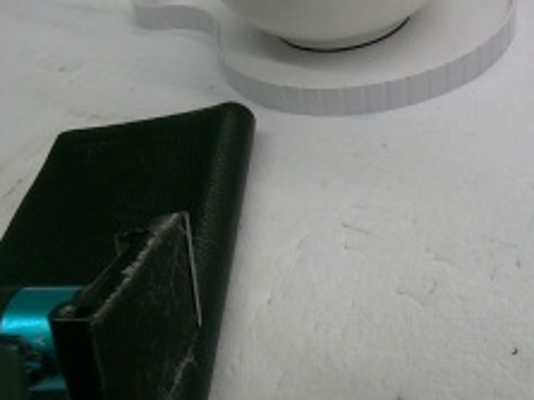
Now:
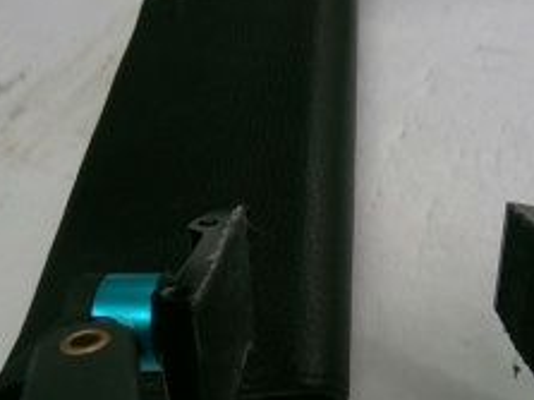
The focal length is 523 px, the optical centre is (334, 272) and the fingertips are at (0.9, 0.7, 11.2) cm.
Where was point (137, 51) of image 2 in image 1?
[44, 185]
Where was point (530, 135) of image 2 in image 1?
[373, 315]
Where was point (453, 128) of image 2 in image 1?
[312, 299]
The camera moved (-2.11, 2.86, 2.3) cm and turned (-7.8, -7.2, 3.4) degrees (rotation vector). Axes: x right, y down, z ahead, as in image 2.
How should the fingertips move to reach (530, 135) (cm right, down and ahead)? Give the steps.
In image 1: (373, 315)
Lens distortion: small
Corrected for the turn = (373, 315) rotated by (7.8, 7.2, -3.4) degrees = (440, 239)
Parallax in y = 239 − 135 = 104 px
Pixels from centre = 239 − 272 = -33 px
Depth = (focal length × move down − pixels from centre × move ahead) / parallax = (523 × 2.86 − (-33) × 2.3) / 104 = (1495.78 − (-75.9)) / 104 = 1571.68 / 104 = 15.1 cm
Right of the camera = (x − centre x) × depth / focal length = (530 − 334) × 15.1 / 523 = 5.7 cm
Down from the camera = (y − centre y) × depth / focal length = (135 − 272) × 15.1 / 523 = -4.0 cm
From the fingertips = (right, down, depth) − fingertips = (5.7, -4.0, 15.1) − (0.9, 0.7, 11.2) = (4.8, -4.7, 3.9) cm
Would the fingertips close on that exact spot? no
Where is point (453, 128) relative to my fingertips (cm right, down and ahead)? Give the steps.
In image 1: (312, 299)
Lens distortion: small
Corrected for the turn = (312, 299) rotated by (7.8, 7.2, -3.4) degrees = (377, 227)
Parallax in y = 227 − 128 = 99 px
Pixels from centre = 227 − 272 = -45 px
Depth = (focal length × move down − pixels from centre × move ahead) / parallax = (523 × 2.86 − (-45) × 2.3) / 99 = (1495.78 − (-103.5)) / 99 = 1599.28 / 99 = 16.2 cm
Right of the camera = (x − centre x) × depth / focal length = (453 − 334) × 16.2 / 523 = 3.7 cm
Down from the camera = (y − centre y) × depth / focal length = (128 − 272) × 16.2 / 523 = -4.5 cm
From the fingertips = (right, down, depth) − fingertips = (3.7, -4.5, 16.2) − (0.9, 0.7, 11.2) = (2.8, -5.2, 5.0) cm
Would the fingertips close on that exact spot? no
